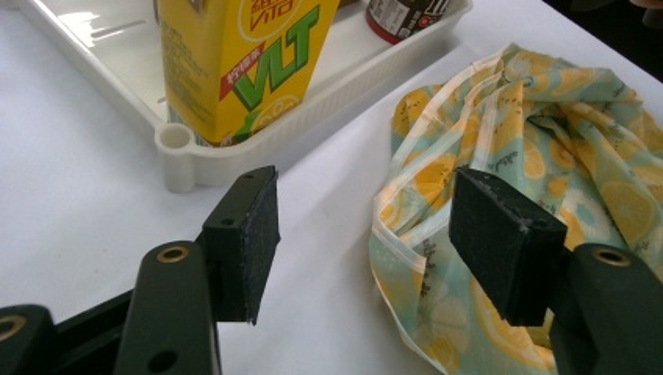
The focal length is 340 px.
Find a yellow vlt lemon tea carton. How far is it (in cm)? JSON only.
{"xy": [243, 44], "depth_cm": 12.8}
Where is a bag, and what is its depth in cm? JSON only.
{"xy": [569, 114], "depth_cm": 29.7}
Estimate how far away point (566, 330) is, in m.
0.066
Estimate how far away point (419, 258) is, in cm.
14.2
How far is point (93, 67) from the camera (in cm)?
15.6
